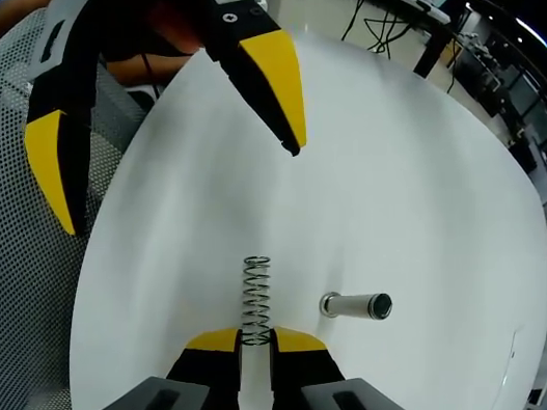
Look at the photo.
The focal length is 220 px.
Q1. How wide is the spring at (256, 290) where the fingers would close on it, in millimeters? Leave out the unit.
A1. 16

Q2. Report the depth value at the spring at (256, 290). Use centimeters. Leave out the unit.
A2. 13

